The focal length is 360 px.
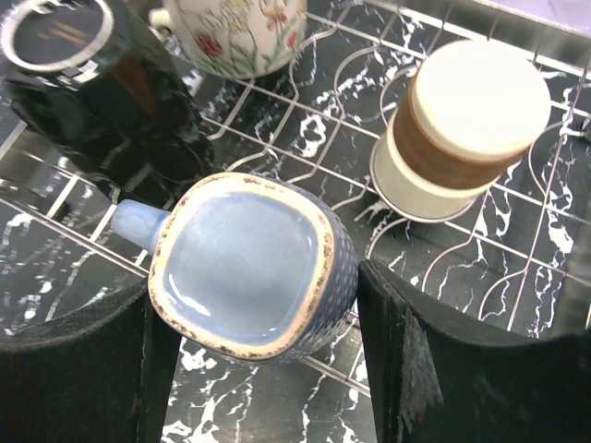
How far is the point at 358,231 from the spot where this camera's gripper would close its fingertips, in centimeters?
15.2

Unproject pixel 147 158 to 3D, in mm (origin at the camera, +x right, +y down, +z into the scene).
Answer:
(-83, -37, 201)

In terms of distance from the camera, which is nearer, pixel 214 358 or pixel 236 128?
pixel 214 358

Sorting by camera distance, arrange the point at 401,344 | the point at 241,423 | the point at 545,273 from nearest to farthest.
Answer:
1. the point at 401,344
2. the point at 241,423
3. the point at 545,273

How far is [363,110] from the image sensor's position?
324mm

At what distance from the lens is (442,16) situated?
29.4cm

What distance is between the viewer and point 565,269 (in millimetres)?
274

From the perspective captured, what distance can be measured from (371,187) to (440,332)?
0.23 m

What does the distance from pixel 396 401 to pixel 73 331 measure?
85mm

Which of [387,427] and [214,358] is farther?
[214,358]

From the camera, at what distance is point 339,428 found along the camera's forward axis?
24.7 cm

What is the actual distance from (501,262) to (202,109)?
0.928 feet

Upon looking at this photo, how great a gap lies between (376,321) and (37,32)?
0.18m

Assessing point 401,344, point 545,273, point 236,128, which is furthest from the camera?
point 236,128

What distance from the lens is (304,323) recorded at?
0.09 metres

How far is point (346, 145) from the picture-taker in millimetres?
313

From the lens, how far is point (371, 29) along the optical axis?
35.1 cm

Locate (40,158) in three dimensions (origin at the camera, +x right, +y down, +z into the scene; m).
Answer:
(-0.188, -0.049, 0.263)

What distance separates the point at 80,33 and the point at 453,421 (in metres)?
0.19

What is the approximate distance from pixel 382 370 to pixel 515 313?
0.661 feet

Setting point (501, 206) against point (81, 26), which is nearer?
point (81, 26)

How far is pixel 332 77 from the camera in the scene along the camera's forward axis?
0.34 m

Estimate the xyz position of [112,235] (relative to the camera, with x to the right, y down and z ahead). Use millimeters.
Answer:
(-150, 9, 295)

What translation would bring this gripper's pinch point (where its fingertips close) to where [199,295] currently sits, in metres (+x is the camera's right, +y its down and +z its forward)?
(-0.018, 0.002, -0.054)

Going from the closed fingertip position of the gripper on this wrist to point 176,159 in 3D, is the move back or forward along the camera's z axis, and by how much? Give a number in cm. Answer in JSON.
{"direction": "forward", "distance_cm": 6.9}

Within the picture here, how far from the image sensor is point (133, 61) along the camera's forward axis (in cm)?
16.0

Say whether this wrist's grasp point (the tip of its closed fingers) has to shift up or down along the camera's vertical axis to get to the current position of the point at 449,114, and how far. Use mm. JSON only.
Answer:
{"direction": "up", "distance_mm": 68}
